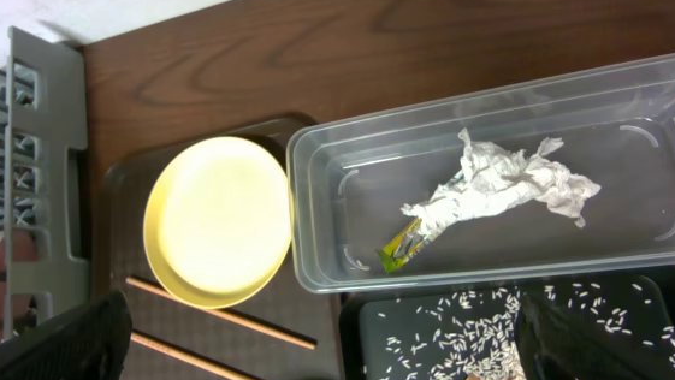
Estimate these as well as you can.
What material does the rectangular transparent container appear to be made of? The container appears to be made of clear plastic.
Tell me the distance between the camera and the green-yellow wrapper seen at column 403, row 247. (Unit: inches) 13.5 inches
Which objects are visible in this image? The visible objects are a yellow bowl, two chopsticks, a clear container, crumpled white paper, a green and yellow wrapper, dark trays, scattered white grains, a grey plastic rack and parts of a black gripper.
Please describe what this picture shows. The picture shows a dark wooden surface seen from above, holding a clear container with crumpled white paper and a wrapper inside, beside a yellow bowl, a pair of chopsticks and a black tray scattered with white grains.
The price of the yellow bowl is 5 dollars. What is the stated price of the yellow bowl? The stated price of the yellow bowl is 5 dollars.
